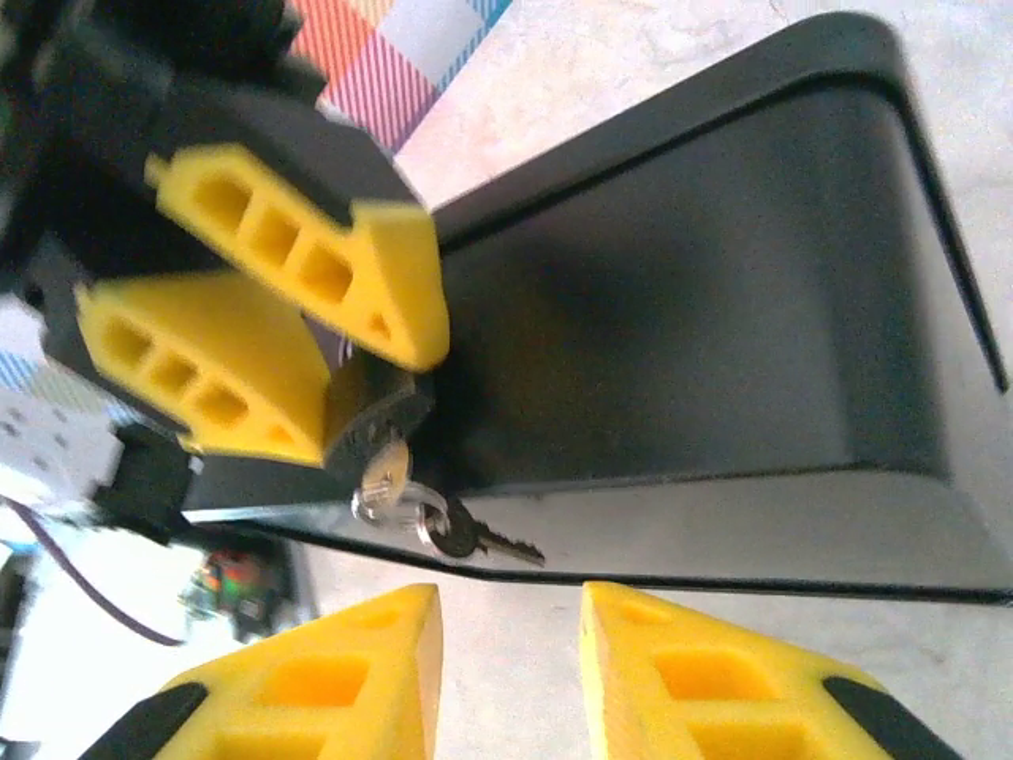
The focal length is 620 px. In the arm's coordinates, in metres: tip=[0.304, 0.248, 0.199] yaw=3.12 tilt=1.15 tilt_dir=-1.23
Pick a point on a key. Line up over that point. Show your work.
Key: pixel (466, 537)
Going straight down, the gripper lands at: (574, 634)
Error right in the picture ≈ -0.031 m
Error up in the picture ≈ 0.024 m
Picture right, in the arm's axes = (cos(yaw), sin(yaw)) = (cos(3.12), sin(3.12)) = (-1.000, 0.022)
Picture up, in the arm's axes = (-sin(yaw), cos(yaw)) = (-0.022, -1.000)
Move = error right * picture right + error up * picture up = -0.031 * (-1.000, 0.022) + 0.024 * (-0.022, -1.000) = (0.030, -0.025) m
Target = tip + move = (0.304, 0.248) + (0.030, -0.025) = (0.334, 0.223) m
Distance to move = sqrt(0.030^2 + (-0.025)^2) = 0.039 m
Already lined up (within 0.02 m)? 0.039 >= 0.02, so no
